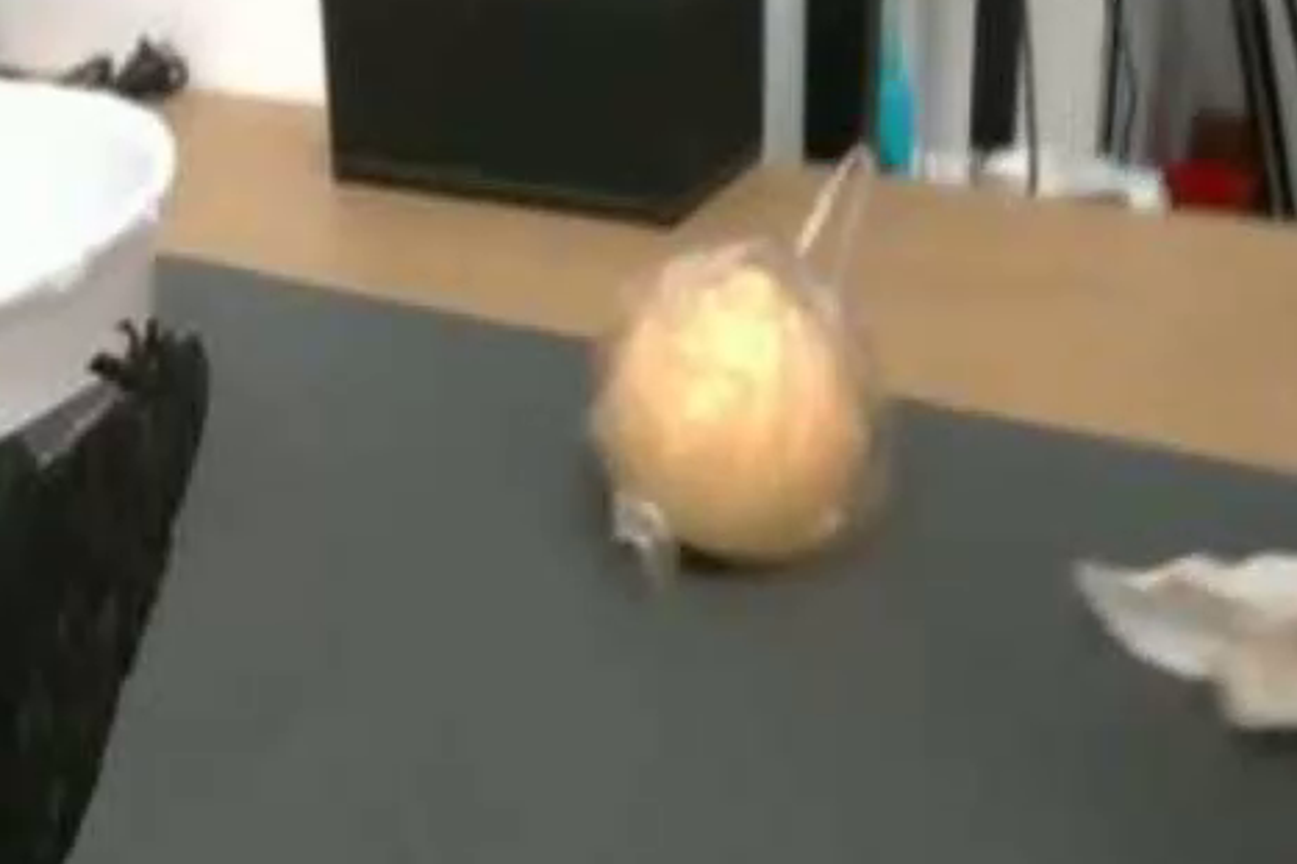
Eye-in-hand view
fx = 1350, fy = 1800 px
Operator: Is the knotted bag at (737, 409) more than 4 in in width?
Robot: no
